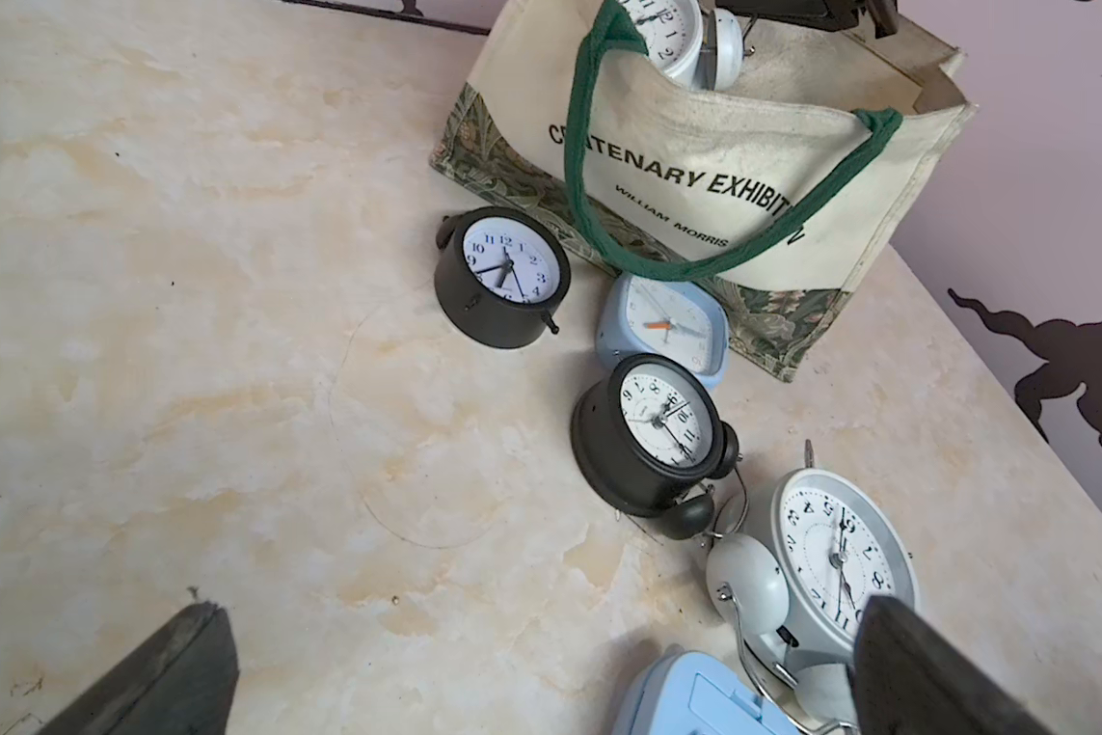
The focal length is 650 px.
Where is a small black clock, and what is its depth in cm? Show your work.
Location: (502, 268)
Opposite edges: (501, 207), (501, 347)
Span in pixels = 347 − 207 = 140 px
Physical span ≈ 9.4 cm
Distance from the camera = focal length × physical span / span in pixels = 650 × 9.4 / 140 = 43.6 cm
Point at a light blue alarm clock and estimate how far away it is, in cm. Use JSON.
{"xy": [670, 320], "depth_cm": 47.6}
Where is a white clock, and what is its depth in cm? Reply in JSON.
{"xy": [695, 43], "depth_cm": 41.0}
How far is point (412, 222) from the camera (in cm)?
46.7
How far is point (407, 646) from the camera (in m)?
0.303
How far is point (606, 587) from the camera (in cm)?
36.3
